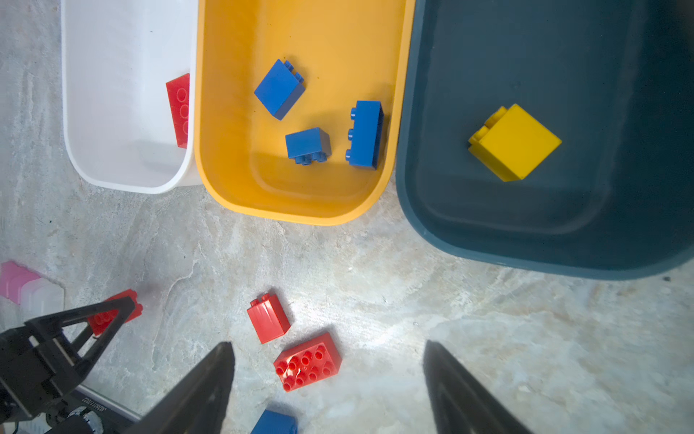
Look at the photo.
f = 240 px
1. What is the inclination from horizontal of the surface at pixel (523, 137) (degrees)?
1 deg.
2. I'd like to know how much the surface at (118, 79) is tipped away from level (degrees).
83 deg.
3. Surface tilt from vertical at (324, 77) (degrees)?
90 deg.
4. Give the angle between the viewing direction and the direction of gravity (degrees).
13 deg.
